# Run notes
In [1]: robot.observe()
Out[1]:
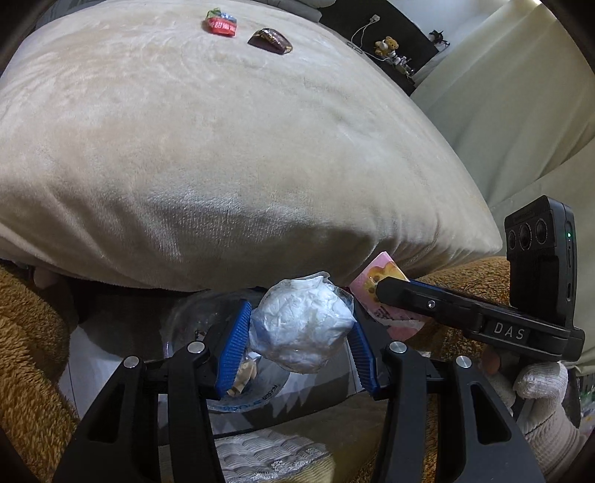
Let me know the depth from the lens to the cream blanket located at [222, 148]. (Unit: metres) 0.130 m
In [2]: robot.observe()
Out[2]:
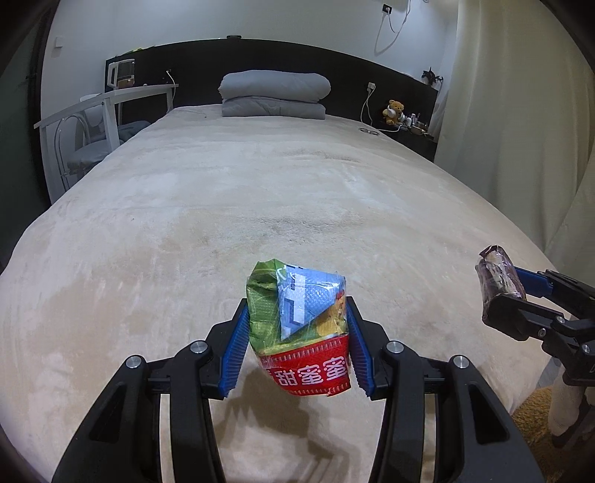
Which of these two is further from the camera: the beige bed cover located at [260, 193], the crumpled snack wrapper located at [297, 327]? The beige bed cover
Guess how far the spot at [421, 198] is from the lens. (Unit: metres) 0.510 m
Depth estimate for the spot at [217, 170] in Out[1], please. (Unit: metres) 0.126 m
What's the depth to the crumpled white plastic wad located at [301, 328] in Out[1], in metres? 0.097 m
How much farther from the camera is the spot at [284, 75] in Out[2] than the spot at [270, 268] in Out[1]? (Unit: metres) 0.916 m
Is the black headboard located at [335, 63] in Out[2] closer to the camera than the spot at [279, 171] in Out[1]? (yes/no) No
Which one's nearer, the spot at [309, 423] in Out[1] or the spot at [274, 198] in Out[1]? The spot at [274, 198] in Out[1]
